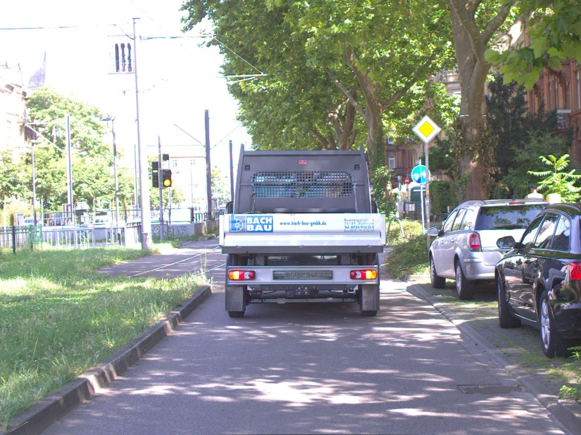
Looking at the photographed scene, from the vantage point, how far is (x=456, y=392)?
1035 centimetres

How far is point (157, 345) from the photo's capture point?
42.2 ft

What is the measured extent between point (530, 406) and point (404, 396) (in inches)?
42.4

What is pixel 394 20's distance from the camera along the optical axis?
28606 millimetres

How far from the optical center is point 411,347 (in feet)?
44.3

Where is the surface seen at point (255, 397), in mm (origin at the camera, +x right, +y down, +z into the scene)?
(-282, 1458, 10159)

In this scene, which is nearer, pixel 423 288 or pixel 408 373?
pixel 408 373

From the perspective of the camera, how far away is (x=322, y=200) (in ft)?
57.5

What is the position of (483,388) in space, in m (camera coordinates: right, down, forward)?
(1.63, 1.43, 10.47)

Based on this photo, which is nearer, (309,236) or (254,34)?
(309,236)

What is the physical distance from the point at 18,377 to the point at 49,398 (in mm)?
1519

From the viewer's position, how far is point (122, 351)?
12666 mm

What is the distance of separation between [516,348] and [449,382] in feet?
7.66

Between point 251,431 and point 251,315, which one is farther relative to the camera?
point 251,315

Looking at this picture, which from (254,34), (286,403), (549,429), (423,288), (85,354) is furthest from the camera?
(254,34)

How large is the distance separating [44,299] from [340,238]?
6672 mm

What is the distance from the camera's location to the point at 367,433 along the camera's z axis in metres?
8.44

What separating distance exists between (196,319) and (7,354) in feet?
14.7

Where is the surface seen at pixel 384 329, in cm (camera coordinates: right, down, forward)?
(116, 138, 1543)

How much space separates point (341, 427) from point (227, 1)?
39030mm

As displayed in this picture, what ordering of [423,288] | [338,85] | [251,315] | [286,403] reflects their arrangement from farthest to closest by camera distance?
[338,85]
[423,288]
[251,315]
[286,403]

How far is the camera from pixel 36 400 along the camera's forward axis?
8.87 m

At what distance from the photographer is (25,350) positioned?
12.7 m
